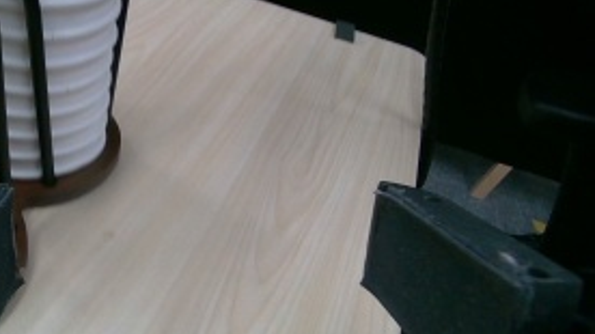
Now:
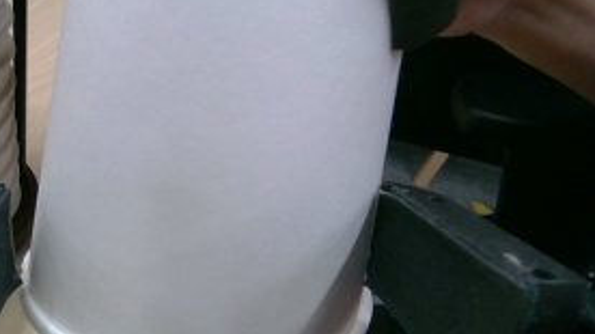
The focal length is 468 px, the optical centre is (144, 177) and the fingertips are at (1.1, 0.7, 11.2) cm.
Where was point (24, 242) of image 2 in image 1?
[106, 175]
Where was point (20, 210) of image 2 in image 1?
[104, 151]
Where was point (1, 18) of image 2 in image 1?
out of view
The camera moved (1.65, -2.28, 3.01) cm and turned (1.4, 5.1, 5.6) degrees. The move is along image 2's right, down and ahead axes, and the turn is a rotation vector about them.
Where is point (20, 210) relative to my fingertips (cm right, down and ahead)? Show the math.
Same point in image 1: (104, 151)
Lens distortion: small
With the camera's turn undone = (104, 151) rotated by (-1.4, -5.1, -5.6) degrees = (60, 168)
Parallax in y = 168 - 210 = -42 px
Pixels from centre = 168 - 177 = -9 px
Depth = (focal length * move down - pixels from centre * move ahead) / parallax = (468 * (-2.28) - (-9) * 3.01) / (-42) = (-1067.04 - (-27.09)) / (-42) = -1039.95 / (-42) = 24.8 cm
Right of the camera = (x - centre x) * depth / focal length = (20 - 144) * 24.8 / 468 = -6.6 cm
Down from the camera = (y - centre y) * depth / focal length = (210 - 177) * 24.8 / 468 = 1.7 cm
Offset = (right, down, depth) - fingertips = (-6.6, 1.7, 24.8) - (1.1, 0.7, 11.2) = (-7.7, 1.0, 13.6) cm
Between the fingers? no
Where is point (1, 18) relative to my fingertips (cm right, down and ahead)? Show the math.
Same point in image 1: out of view, so can't triangulate
Estimated depth ~ 17.9 cm
Right of the camera = (x - centre x) * depth / focal length = (1 - 144) * 17.9 / 468 = -5.5 cm
Down from the camera = (y - centre y) * depth / focal length = (18 - 177) * 17.9 / 468 = -6.1 cm
Offset = (right, down, depth) - fingertips = (-5.5, -6.1, 17.9) - (1.1, 0.7, 11.2) = (-6.6, -6.8, 6.7) cm
Between the fingers? no
